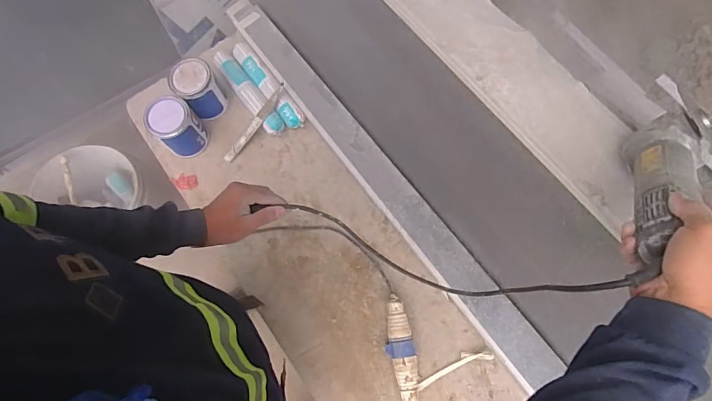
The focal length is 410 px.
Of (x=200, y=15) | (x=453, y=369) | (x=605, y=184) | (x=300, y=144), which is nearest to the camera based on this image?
(x=605, y=184)

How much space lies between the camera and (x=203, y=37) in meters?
1.282

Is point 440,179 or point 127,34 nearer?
point 440,179

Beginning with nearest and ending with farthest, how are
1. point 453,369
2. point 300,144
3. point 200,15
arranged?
1. point 453,369
2. point 300,144
3. point 200,15

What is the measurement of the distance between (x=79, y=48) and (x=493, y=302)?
1.373 m

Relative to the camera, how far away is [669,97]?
28.33 inches

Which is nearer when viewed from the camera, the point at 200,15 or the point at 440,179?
the point at 440,179

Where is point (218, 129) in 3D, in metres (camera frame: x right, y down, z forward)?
(-0.345, -0.178, 1.038)

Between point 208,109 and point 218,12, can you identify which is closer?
point 208,109

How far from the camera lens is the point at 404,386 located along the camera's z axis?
2.657ft

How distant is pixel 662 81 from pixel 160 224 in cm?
85.2

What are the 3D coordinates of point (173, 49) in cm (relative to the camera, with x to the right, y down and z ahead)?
(-55.7, -46.2, 125.9)

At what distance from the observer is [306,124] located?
1001 mm

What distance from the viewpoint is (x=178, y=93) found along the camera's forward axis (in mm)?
935

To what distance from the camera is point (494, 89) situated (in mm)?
588

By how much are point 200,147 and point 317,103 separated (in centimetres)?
30.9

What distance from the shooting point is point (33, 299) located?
0.238m

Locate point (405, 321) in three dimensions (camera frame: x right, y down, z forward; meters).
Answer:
(0.102, 0.247, 0.842)

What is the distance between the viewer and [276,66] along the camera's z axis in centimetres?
105.0

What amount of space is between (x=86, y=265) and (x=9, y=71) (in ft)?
4.577

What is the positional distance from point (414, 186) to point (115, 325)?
0.717 metres

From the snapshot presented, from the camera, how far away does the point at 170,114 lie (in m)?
0.929

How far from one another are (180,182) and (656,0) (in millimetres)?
1043
